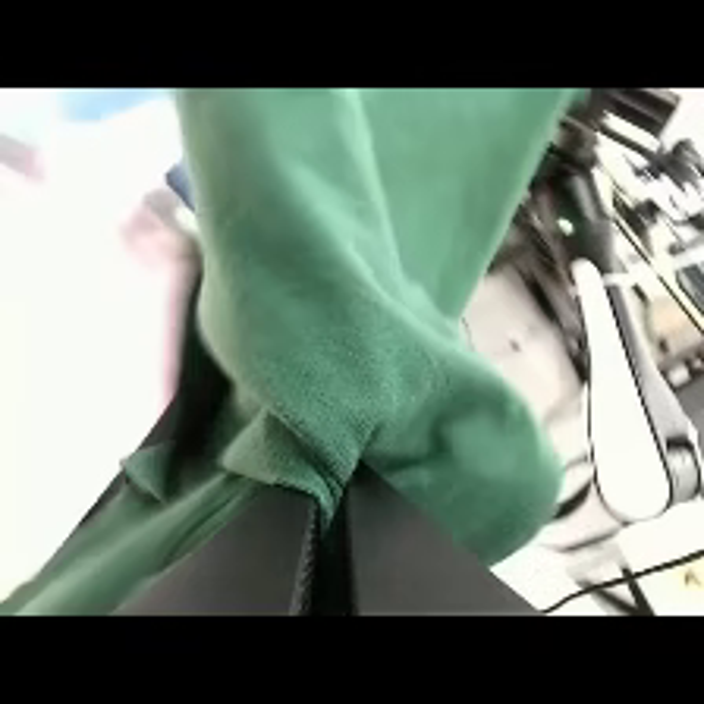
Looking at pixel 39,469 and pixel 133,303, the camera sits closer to pixel 39,469.
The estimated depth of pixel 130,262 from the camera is 878 mm.
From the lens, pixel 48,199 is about 821 mm away.
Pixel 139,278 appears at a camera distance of 879 mm.
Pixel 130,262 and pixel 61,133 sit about 172 mm from each other.
